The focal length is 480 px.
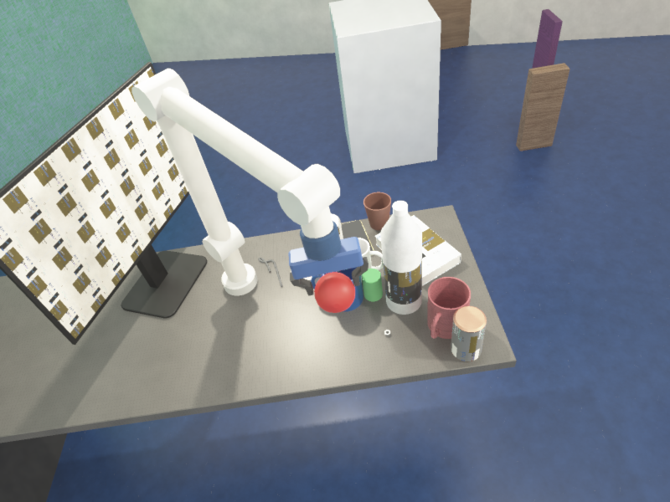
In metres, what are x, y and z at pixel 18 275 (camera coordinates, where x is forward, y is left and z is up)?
(0.894, 0.594, -0.046)

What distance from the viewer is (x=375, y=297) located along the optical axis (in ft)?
3.870

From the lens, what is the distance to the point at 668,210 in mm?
2368

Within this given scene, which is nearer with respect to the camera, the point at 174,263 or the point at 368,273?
the point at 368,273

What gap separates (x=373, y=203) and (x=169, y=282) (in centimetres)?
61.4

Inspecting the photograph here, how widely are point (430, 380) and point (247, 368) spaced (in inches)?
40.25

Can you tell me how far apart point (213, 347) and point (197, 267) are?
0.280 m

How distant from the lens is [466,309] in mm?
993

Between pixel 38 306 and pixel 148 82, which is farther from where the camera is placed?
pixel 38 306

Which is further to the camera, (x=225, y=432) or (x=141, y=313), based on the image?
(x=225, y=432)

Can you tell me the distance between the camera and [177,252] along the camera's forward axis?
1398mm

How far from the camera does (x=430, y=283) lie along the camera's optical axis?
3.967ft

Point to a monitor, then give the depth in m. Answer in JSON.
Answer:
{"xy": [97, 218], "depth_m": 1.059}

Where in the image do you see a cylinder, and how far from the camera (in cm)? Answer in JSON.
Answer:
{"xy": [372, 284], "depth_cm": 114.4}

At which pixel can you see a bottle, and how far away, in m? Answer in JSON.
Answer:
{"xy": [402, 261], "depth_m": 1.016}

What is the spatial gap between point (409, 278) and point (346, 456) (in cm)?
98.1

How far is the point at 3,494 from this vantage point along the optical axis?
1.578 meters

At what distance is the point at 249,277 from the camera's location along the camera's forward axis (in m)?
1.256

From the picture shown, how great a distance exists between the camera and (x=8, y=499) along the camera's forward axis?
1.596 m

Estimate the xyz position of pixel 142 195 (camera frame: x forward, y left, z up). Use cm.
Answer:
(118.8, 48.0, 13.9)

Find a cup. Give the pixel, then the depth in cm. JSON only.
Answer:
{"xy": [377, 203], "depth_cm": 136.9}
